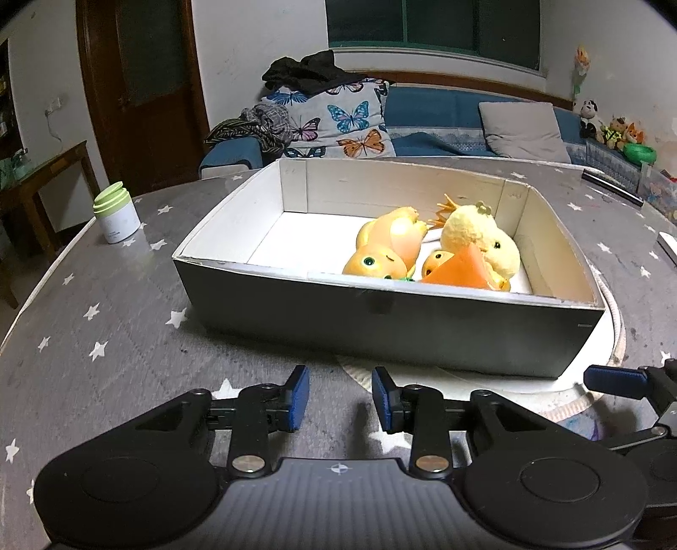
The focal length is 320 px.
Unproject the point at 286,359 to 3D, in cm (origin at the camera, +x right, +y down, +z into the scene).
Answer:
(-3.7, 4.3, 21.2)

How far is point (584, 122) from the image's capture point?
5.104 feet

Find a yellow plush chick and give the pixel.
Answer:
(478, 241)

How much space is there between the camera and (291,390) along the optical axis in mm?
112

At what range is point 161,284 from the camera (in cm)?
28.4

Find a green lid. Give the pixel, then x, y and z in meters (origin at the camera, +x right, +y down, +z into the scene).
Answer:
[111, 196], at (-0.319, -0.140, 0.336)

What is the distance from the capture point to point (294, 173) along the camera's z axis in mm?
321

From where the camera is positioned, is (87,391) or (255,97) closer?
(87,391)

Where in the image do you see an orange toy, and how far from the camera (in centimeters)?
[383, 253], 21.2 centimeters

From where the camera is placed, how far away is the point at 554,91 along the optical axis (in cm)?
185.0

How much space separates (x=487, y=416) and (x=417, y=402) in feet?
0.101

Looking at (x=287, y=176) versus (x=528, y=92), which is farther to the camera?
(x=528, y=92)

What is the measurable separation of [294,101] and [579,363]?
1.571 metres

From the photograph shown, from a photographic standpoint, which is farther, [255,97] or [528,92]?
[528,92]

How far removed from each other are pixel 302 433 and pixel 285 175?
10.48 inches

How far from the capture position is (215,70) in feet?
4.600

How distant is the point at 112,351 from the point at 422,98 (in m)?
1.923

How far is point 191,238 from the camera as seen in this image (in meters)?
0.203

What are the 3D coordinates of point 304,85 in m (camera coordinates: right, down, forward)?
(-0.186, -1.064, 1.311)

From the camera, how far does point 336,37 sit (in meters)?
1.812
